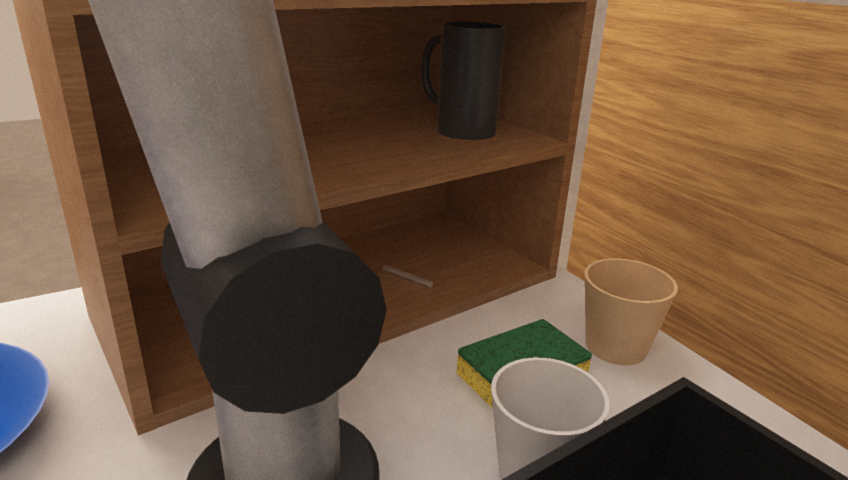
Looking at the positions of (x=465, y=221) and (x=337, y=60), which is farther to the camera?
(x=465, y=221)

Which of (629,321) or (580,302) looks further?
(580,302)

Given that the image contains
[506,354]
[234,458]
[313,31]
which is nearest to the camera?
[234,458]

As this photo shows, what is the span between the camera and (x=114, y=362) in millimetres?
493

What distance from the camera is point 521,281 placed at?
69.2 cm

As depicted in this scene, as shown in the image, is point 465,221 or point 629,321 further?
point 465,221

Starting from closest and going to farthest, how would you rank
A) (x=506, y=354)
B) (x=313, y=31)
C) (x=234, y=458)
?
(x=234, y=458) → (x=506, y=354) → (x=313, y=31)

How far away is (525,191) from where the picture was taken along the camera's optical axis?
71.6cm

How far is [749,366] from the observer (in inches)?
31.50

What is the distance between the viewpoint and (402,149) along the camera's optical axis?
60.6 cm

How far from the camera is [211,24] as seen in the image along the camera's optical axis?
9.46 inches

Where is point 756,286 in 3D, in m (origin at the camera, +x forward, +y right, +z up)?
(0.770, 0.420, -0.059)

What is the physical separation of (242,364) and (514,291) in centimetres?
44.2

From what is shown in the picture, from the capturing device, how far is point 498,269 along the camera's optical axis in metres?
0.712

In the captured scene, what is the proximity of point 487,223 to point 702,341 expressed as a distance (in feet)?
1.175

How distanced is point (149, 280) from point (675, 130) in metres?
0.688

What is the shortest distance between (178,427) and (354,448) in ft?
0.519

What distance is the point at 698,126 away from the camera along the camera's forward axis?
0.799 metres

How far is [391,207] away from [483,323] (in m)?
0.236

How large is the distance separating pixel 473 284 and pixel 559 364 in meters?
0.235

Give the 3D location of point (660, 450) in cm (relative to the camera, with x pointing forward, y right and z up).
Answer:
(43.6, 16.9, -15.1)

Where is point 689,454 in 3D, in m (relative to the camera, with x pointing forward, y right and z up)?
(0.430, 0.187, -0.151)

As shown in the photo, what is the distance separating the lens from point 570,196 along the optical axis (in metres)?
3.293
